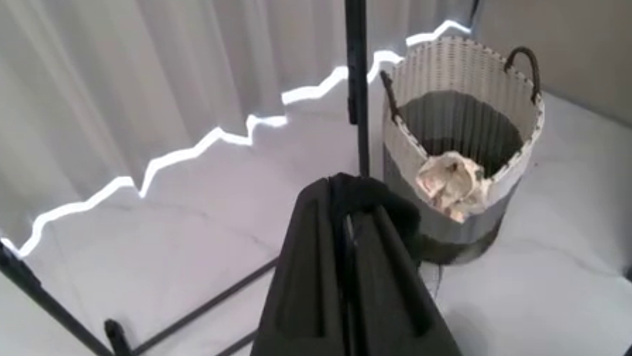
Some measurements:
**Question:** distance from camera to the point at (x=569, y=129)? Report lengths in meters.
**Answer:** 1.62

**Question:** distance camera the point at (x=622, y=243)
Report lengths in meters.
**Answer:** 1.29

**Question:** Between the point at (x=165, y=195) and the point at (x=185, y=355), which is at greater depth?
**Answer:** point at (x=165, y=195)

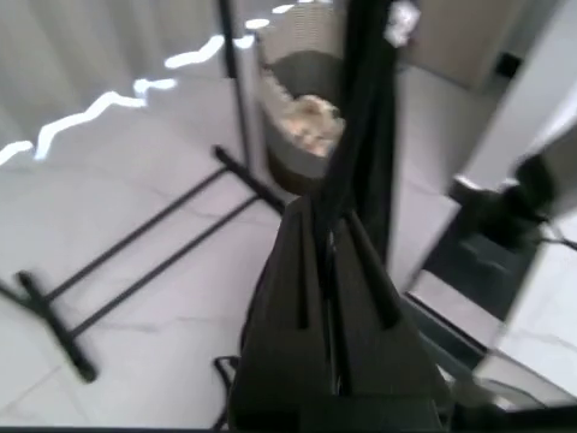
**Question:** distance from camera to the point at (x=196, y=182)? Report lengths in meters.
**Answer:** 1.36

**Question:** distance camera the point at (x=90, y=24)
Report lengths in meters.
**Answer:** 1.32

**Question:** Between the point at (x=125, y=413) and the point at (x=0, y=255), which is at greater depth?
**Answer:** point at (x=0, y=255)

